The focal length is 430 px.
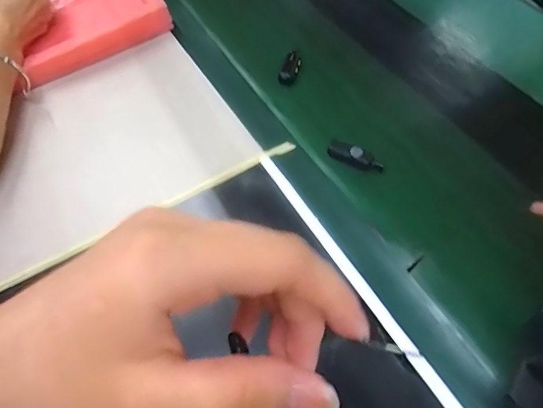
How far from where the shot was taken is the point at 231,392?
114 mm

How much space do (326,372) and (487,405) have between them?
0.355 feet

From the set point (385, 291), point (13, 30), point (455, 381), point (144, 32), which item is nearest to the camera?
point (455, 381)

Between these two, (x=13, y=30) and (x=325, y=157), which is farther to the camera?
(x=13, y=30)

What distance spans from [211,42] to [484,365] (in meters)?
0.465

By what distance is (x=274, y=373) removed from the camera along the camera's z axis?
11.8cm

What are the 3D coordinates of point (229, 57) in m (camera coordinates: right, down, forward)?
(-0.052, -0.180, 0.527)

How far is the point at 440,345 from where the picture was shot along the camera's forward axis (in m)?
0.312

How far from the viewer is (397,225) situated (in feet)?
1.274

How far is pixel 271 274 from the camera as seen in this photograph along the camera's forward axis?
11.4 cm

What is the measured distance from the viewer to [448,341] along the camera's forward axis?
31.1 cm

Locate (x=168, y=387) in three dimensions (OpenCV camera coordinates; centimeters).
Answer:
(-2.6, 4.7, 11.0)

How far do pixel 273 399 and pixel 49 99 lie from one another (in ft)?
1.623

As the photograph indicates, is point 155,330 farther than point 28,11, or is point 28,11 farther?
point 28,11

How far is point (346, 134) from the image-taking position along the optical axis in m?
0.460

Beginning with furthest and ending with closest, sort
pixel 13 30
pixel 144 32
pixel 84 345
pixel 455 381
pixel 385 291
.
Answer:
pixel 144 32 > pixel 13 30 > pixel 385 291 > pixel 455 381 > pixel 84 345

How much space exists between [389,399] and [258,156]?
0.242 m

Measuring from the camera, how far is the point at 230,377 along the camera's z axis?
0.379ft

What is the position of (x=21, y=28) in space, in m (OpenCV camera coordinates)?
(-0.295, -0.206, 0.504)

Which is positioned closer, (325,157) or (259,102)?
(325,157)

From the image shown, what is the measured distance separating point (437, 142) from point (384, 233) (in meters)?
0.134

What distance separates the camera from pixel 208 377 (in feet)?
0.375
